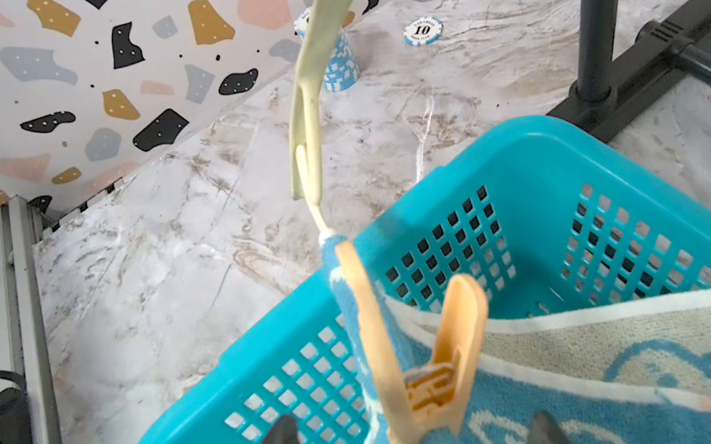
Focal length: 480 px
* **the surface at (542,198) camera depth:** 25.8 cm
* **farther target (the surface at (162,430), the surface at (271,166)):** the surface at (271,166)
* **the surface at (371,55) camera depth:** 48.2 cm
